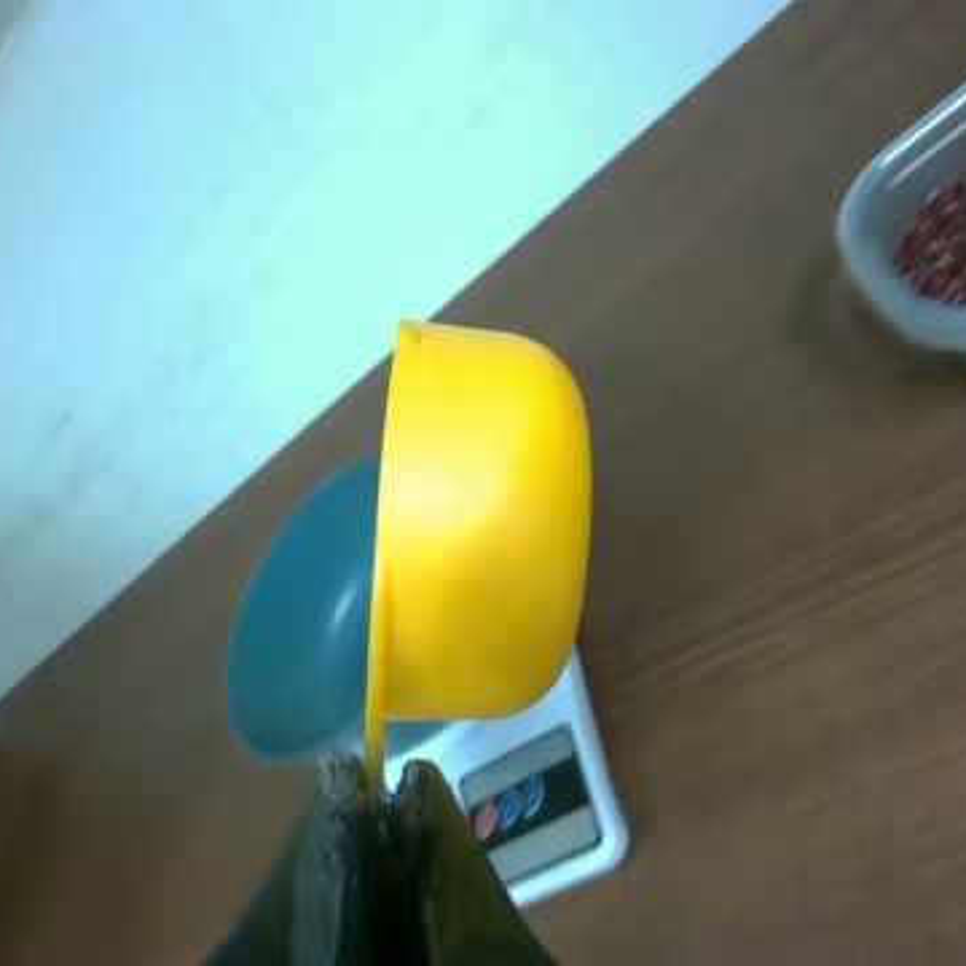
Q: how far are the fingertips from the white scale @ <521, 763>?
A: Around 33.3cm
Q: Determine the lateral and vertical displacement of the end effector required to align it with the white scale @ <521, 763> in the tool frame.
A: 5.9cm to the right, 21.8cm down
